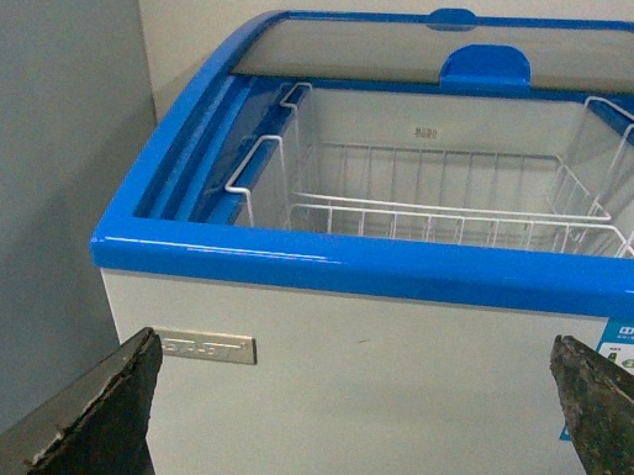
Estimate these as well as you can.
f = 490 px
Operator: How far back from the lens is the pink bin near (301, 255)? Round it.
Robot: no pink bin visible
Operator: Which one is closer to the lens, the spot at (416, 10) or the spot at (243, 128), in this image?
Robot: the spot at (243, 128)
Operator: Point to the fridge.
Robot: (411, 375)
Operator: How far is the spot at (122, 264) from me, looking through this camera? Roughly is fine.
Robot: 298 mm
